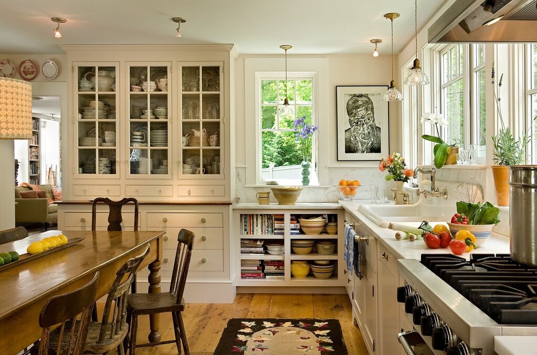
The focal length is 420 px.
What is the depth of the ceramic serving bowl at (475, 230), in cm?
189.8
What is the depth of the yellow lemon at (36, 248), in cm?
229.1
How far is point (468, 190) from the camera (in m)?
2.619
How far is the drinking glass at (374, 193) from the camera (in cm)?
425.4
